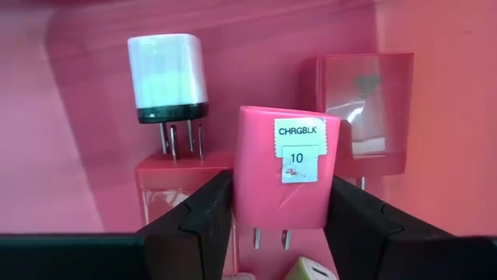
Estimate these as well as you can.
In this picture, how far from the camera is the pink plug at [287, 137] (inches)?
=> Maybe 3.0 inches.
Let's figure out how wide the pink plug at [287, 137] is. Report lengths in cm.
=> About 3.1 centimetres.
